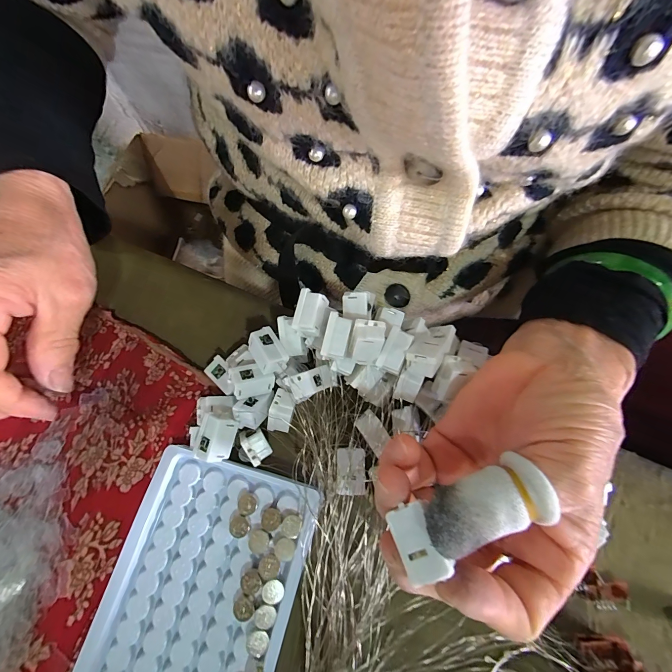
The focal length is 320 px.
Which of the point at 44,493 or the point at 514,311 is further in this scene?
the point at 514,311

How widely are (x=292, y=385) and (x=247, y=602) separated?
11.6cm

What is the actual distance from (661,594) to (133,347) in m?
0.360

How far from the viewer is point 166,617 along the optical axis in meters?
0.175

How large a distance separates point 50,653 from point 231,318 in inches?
8.28

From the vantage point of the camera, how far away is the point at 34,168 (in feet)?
0.604

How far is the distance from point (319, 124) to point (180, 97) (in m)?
1.255

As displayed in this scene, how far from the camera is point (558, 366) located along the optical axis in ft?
0.496

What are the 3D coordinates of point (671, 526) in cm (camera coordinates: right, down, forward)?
(20.1, 11.4, 19.4)

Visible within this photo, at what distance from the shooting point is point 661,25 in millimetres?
104

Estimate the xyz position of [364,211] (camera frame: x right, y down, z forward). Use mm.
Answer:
(16, -69, 181)

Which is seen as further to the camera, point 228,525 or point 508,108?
point 228,525

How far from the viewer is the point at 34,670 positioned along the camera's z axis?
17.3 cm

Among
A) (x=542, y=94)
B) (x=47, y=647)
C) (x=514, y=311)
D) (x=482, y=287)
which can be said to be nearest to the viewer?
(x=542, y=94)

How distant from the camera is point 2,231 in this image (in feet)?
0.536

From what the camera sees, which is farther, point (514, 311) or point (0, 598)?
point (514, 311)

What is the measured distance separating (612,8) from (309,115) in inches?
4.35

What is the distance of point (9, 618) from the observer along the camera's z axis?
0.178 meters

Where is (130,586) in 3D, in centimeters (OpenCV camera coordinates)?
(-11.5, 13.9, 18.1)

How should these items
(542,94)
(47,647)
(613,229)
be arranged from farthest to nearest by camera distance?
(613,229), (47,647), (542,94)

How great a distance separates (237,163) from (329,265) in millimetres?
99

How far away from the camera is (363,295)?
0.645 feet

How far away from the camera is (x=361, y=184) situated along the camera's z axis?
0.583ft
